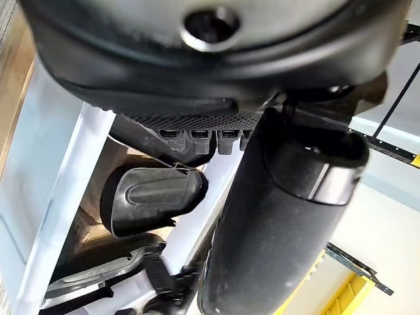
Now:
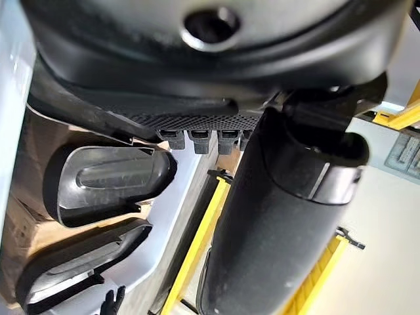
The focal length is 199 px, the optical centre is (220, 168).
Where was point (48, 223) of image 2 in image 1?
[98, 227]
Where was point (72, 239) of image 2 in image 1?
[112, 244]
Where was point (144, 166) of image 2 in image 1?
[179, 185]
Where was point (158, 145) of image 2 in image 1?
[196, 168]
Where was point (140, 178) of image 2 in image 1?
[175, 196]
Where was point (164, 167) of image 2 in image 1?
[196, 186]
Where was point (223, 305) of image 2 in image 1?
on the gripper
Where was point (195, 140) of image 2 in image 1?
on the gripper
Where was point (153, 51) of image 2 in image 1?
on the gripper
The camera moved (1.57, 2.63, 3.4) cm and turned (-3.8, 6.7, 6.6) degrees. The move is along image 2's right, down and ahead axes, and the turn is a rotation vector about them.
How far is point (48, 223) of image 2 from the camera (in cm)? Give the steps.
Match in image 1: (98, 227)
Lens distortion: small
Without the rotation = (98, 227) rotated by (3.8, -6.7, -6.6) degrees = (74, 233)
Shift in x = 74 - 48 = 26 px
Pixels from centre = 74 - 220 = -146 px
Depth = (focal length × move right - pixels from centre × move ahead) / shift = (199 × 1.57 - (-146) × 3.4) / 26 = (312.43 - (-496.4)) / 26 = 808.83 / 26 = 31.1 cm
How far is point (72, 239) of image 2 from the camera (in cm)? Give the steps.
Match in image 1: (112, 244)
Lens distortion: small
Without the rotation = (112, 244) rotated by (3.8, -6.7, -6.6) degrees = (93, 248)
Shift in x = 93 - 72 = 21 px
Pixels from centre = 93 - 220 = -127 px
Depth = (focal length × move right - pixels from centre × move ahead) / shift = (199 × 1.57 - (-127) × 3.4) / 21 = (312.43 - (-431.8)) / 21 = 744.23 / 21 = 35.4 cm
